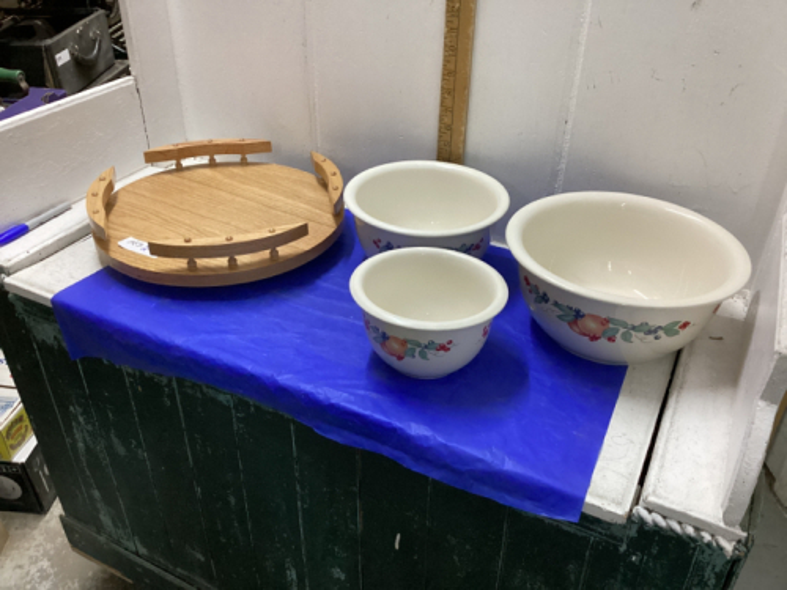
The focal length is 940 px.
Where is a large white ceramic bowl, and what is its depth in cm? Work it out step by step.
Pixel: (622, 271)
Endpoints: (515, 255), (742, 287)
Apparent size = √((742 - 515)² + (287 - 255)²) = 229 px
True size ≈ 26.2 cm
Distance = focal length × true size / apparent size = 940 × 26.2 / 229 = 107.5 cm
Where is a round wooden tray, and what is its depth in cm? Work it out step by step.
Pixel: (216, 216)
Endpoints: (93, 225), (342, 206)
Apparent size = √((342 - 93)² + (225 - 206)²) = 250 px
True size ≈ 31.5 cm
Distance = focal length × true size / apparent size = 940 × 31.5 / 250 = 118.4 cm
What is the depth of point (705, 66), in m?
1.060
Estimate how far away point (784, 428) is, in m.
1.183
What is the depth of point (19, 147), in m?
1.187
